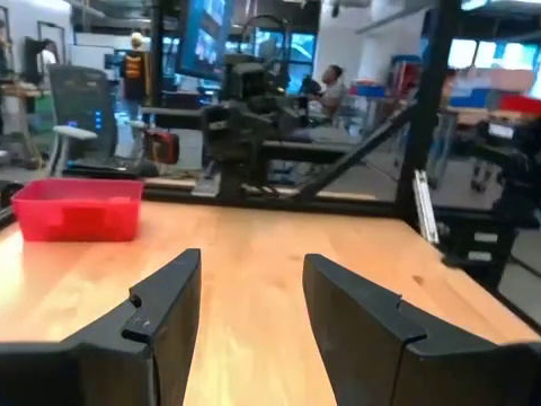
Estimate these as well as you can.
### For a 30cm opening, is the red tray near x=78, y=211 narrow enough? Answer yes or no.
Yes.

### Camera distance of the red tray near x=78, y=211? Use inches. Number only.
22.8

